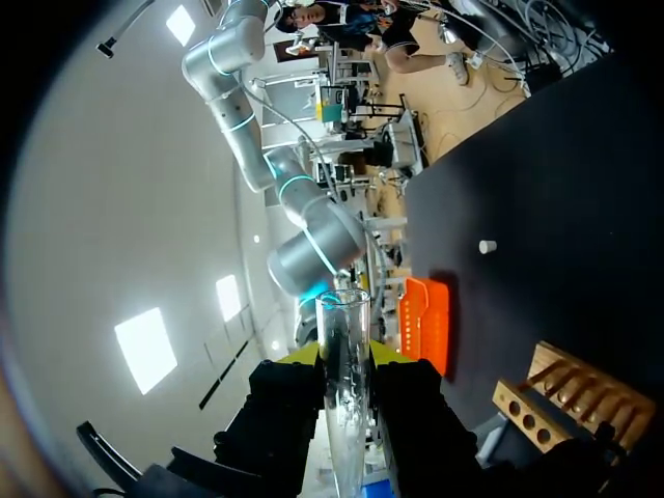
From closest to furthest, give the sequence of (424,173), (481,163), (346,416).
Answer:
(346,416) → (481,163) → (424,173)

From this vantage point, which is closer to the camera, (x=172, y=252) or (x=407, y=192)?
(x=407, y=192)

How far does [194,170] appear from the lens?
7.070 feet

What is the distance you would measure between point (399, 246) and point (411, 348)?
199.8 centimetres

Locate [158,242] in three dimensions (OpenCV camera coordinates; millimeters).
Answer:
(-1735, -165, 1527)

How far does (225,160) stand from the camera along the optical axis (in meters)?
3.055

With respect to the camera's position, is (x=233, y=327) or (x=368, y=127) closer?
(x=233, y=327)

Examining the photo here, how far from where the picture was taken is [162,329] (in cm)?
135.5

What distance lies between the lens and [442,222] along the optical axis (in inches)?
18.88

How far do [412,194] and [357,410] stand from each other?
0.648 metres

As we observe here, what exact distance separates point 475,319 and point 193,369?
248.9 cm

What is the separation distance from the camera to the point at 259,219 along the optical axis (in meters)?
4.626

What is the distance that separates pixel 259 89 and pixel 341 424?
6233mm

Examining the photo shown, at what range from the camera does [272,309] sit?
15.638ft

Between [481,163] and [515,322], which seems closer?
[515,322]

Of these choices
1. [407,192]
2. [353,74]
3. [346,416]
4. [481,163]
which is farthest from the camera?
[353,74]

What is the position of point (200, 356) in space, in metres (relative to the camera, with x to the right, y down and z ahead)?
(-1.593, 1.082, 1.920)

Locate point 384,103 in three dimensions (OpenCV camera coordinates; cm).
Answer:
(61.9, -235.1, 266.0)

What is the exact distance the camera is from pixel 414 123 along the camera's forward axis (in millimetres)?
1898

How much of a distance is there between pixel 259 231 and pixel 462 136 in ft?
14.108

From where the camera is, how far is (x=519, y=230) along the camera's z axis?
0.241 m

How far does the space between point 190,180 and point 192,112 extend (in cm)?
97.8

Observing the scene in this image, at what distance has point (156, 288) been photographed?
143.8 centimetres
